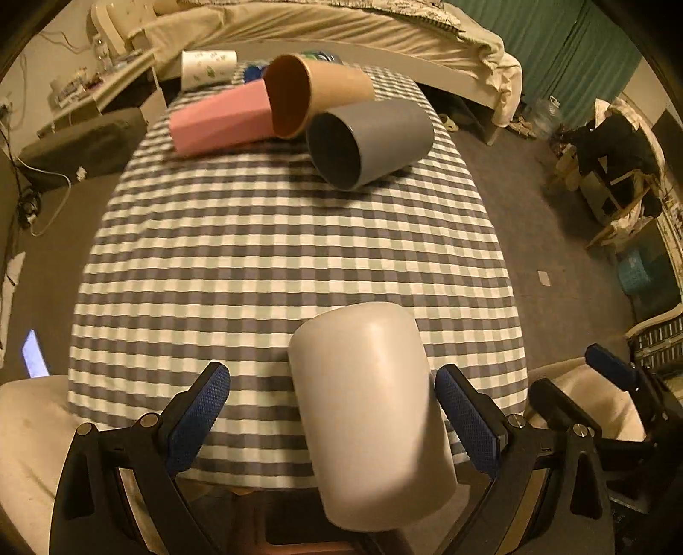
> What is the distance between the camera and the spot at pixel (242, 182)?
About 209 mm from the camera.
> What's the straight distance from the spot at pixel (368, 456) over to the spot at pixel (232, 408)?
I get 95 mm.
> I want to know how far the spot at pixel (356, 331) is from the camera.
Approximately 106 mm.
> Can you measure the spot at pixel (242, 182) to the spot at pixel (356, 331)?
Around 177 mm.
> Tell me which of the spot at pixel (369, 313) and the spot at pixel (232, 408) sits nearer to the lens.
Should be the spot at pixel (369, 313).
